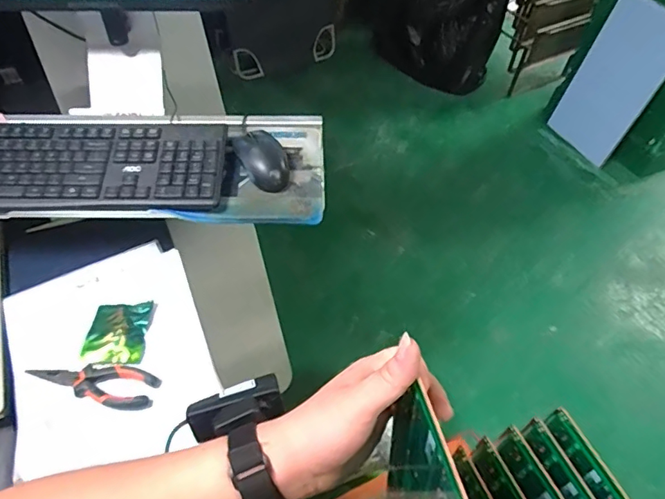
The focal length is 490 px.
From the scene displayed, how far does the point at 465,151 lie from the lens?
221.8cm

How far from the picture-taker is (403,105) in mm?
2383

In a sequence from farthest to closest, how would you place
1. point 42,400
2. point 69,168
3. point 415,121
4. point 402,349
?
point 415,121 > point 69,168 > point 42,400 > point 402,349

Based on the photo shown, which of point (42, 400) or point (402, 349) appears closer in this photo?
point (402, 349)

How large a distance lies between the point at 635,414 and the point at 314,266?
1045mm

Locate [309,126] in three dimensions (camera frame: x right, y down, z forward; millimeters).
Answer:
(-35, -184, 735)

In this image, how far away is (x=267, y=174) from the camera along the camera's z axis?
66.1 centimetres

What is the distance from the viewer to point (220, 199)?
635 millimetres

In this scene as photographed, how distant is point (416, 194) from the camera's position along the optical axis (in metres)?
2.056

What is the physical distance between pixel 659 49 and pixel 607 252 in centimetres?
74.8

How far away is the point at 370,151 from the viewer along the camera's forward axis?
2198 millimetres

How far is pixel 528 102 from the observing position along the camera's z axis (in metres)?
2.394

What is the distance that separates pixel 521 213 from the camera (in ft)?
6.464

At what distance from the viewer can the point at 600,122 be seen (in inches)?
81.70

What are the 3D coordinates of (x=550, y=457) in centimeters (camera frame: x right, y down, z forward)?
(21.2, 20.3, 49.5)

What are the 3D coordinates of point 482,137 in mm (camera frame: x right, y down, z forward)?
(676, -510, 2269)

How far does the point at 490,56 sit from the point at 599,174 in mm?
763

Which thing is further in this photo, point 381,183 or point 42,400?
point 381,183

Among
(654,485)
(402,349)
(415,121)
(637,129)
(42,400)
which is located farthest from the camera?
(415,121)

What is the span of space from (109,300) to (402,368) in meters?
0.494

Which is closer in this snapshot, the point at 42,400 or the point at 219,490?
the point at 219,490

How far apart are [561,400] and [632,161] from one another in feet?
3.610

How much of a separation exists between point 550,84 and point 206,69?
2.029 m
